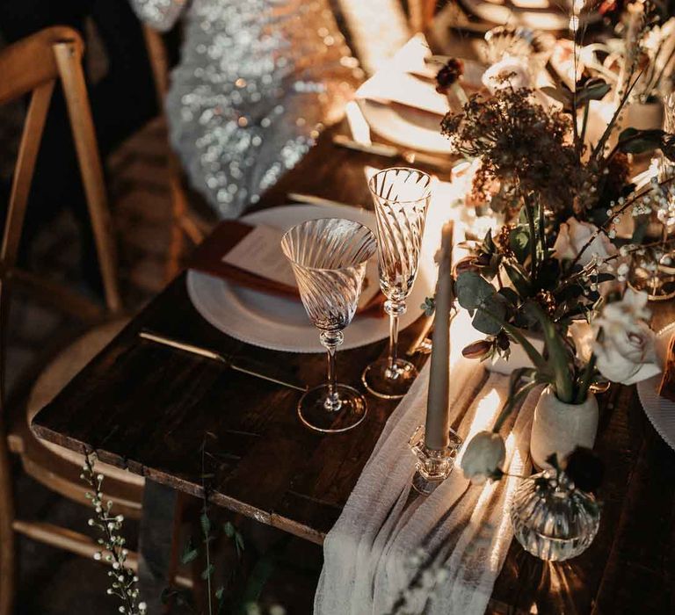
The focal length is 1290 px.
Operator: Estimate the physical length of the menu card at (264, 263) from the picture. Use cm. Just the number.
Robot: 22
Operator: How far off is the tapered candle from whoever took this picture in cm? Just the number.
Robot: 115
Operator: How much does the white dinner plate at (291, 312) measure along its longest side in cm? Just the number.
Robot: 28
